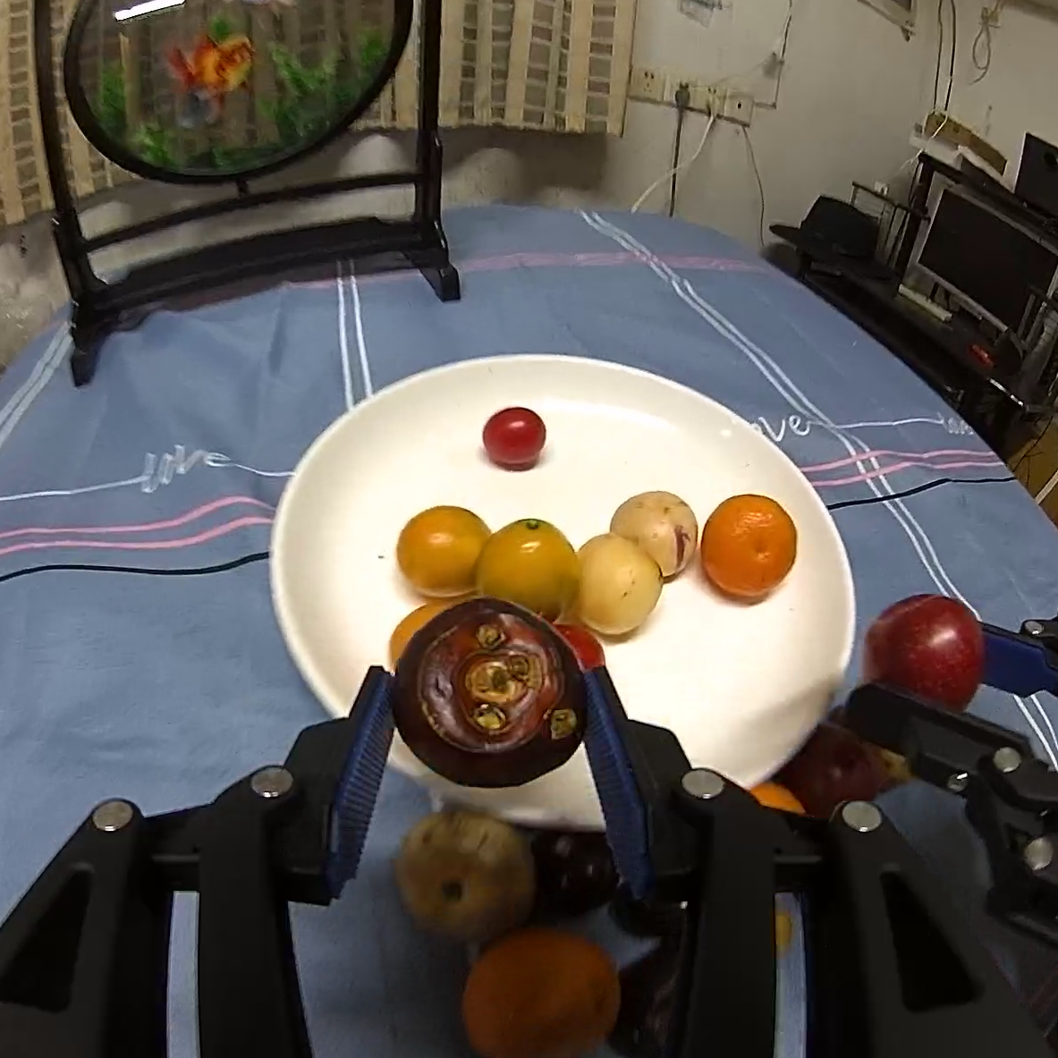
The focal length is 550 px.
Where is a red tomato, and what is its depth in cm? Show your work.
Position in the image: (512, 433)
Opposite edges: (500, 466), (526, 409)
Apparent size = √((526 - 500)² + (466 - 409)²) = 63 px
Real size ≈ 3.2 cm
Distance from the camera = focal length × real size / apparent size = 550 × 3.2 / 63 = 27.9 cm
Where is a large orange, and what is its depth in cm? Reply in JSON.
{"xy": [750, 538], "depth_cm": 21.2}
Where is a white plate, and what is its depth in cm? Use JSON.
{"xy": [740, 680], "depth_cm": 20.7}
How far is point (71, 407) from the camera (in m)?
0.335
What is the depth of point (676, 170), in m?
1.006
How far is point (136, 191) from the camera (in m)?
0.780
